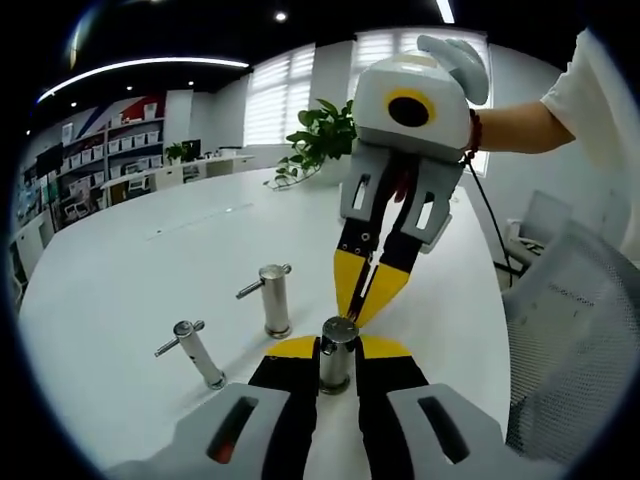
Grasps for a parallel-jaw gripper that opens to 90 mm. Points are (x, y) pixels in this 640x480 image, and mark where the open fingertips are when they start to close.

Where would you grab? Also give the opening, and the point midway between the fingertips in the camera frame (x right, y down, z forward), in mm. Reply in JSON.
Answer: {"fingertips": [[249, 300], [297, 313]], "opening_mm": 43, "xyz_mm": [-49, 50, 156]}

